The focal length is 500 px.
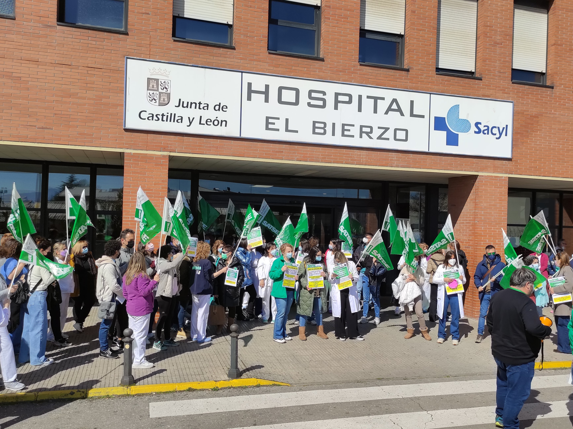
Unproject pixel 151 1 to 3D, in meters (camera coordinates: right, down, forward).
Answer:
(-2.99, -4.74, 11.34)

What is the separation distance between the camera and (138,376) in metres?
7.72

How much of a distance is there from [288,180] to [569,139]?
815 centimetres

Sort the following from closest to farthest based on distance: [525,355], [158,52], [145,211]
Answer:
[525,355] → [145,211] → [158,52]

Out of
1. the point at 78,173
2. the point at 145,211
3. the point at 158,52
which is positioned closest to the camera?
the point at 145,211

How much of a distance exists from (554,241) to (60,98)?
15.5 m

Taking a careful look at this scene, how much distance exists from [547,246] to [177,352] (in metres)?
12.1

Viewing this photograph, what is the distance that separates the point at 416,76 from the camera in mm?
12946

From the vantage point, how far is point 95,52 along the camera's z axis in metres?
11.0

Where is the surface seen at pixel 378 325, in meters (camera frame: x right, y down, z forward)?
(2.21, 2.67, 11.94)

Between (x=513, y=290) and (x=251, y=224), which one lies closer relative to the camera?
(x=513, y=290)

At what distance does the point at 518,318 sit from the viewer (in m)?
5.60

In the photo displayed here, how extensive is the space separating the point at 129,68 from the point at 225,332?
19.9 feet

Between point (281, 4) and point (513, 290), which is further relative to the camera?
point (281, 4)

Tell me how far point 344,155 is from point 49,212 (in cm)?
759

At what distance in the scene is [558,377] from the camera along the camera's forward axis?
831 centimetres

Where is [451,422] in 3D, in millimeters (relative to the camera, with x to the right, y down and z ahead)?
(2093, 2641, 6258)

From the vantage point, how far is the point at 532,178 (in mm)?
13731

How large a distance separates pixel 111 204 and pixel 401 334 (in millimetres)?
8113

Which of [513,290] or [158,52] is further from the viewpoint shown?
[158,52]

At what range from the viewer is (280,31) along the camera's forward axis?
41.3ft

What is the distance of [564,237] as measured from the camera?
16926 millimetres

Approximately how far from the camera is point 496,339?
579cm
